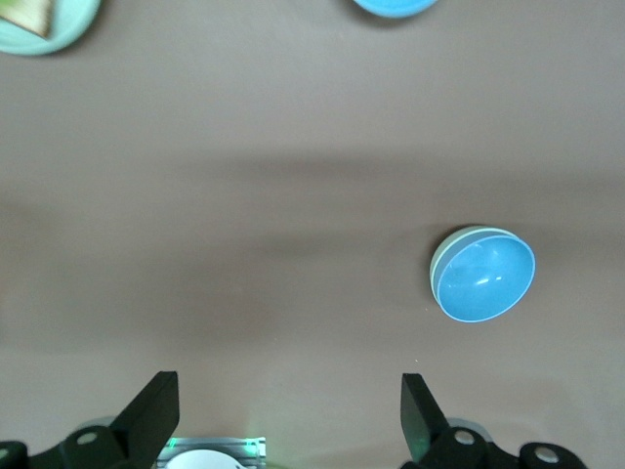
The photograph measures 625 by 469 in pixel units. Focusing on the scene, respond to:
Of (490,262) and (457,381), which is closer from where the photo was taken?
(490,262)

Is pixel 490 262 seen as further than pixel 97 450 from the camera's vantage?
Yes

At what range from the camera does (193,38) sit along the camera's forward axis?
0.432 m

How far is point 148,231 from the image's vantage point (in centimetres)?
51.3

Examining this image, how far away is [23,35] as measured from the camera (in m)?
0.415

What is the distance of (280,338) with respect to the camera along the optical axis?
1.936 feet

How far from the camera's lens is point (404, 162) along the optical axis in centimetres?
49.7

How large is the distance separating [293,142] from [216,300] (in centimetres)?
25.7

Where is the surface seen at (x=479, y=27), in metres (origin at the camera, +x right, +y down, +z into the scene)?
(0.193, -0.248, 0.441)

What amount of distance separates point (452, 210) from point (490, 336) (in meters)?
0.234

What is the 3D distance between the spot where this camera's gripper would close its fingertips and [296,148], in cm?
36.5

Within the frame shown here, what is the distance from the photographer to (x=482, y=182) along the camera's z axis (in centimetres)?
51.4

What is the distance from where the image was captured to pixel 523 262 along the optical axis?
50.5 cm

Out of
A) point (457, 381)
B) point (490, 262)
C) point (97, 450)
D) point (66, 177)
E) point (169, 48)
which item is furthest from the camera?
point (457, 381)

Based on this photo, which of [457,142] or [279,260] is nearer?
[457,142]

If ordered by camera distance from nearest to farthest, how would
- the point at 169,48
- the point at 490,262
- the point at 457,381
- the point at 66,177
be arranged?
the point at 169,48
the point at 66,177
the point at 490,262
the point at 457,381

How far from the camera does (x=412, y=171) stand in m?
0.503

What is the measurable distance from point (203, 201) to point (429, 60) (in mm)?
333

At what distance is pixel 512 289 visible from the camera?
521 millimetres

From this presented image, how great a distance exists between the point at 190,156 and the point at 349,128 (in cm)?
20.3

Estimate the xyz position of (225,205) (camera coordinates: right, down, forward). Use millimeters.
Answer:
(-120, -44, 504)

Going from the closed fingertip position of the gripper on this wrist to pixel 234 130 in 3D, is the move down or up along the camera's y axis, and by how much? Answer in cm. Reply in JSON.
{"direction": "up", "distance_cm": 19.7}

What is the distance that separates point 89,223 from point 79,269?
75 mm

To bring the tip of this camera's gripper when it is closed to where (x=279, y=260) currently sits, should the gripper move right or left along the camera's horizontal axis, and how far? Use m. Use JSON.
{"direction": "left", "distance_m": 0.041}

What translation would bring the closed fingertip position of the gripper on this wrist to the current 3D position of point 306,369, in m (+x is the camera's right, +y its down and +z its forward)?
(-0.005, 0.151, 0.451)

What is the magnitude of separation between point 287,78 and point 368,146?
130mm

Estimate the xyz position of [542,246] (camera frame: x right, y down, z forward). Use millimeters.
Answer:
(336, 12, 556)
